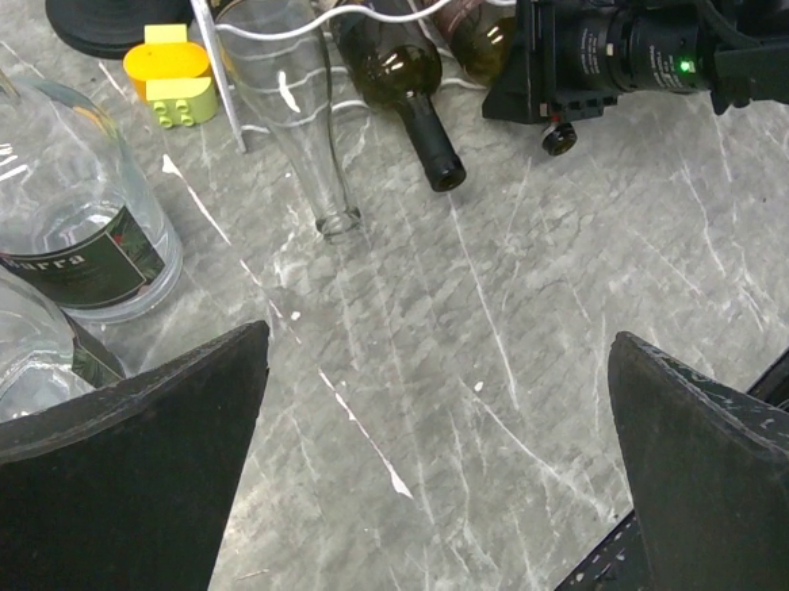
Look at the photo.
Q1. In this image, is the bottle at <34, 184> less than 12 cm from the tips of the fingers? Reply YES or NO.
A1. NO

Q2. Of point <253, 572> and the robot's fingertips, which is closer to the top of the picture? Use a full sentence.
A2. The robot's fingertips are closer to the top edge than point <253, 572>.

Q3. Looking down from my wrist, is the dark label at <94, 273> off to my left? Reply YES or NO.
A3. YES

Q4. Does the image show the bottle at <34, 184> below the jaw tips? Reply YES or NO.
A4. NO.

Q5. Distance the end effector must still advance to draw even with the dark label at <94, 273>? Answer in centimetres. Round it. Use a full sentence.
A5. Only counting the approach direction, the dark label at <94, 273> is forward of the fingertip plane by 13 cm.

